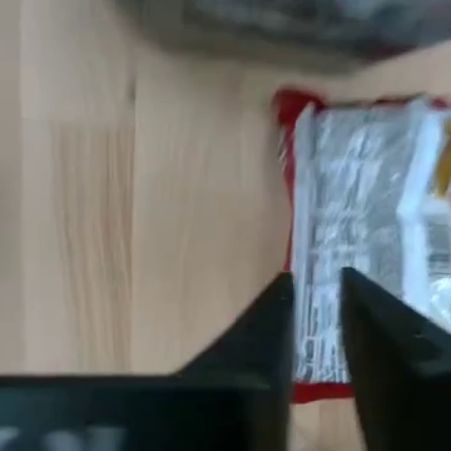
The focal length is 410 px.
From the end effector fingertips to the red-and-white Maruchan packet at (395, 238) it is 7.2 cm.
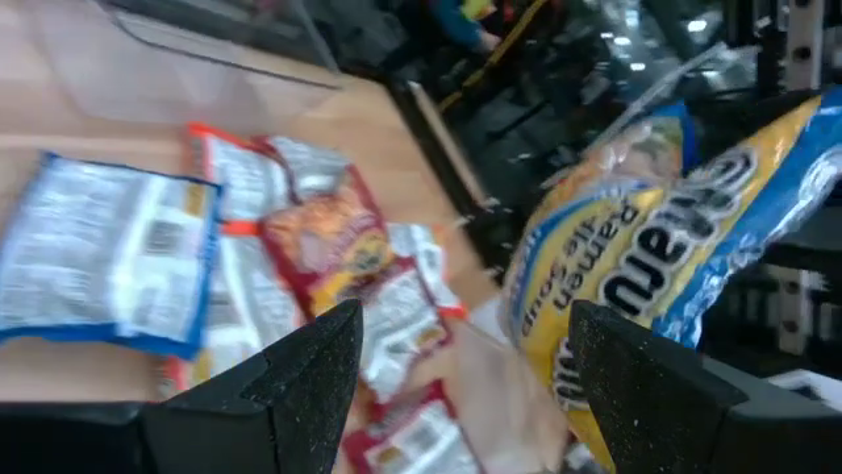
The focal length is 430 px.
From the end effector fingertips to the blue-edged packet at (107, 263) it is 24.3 cm.
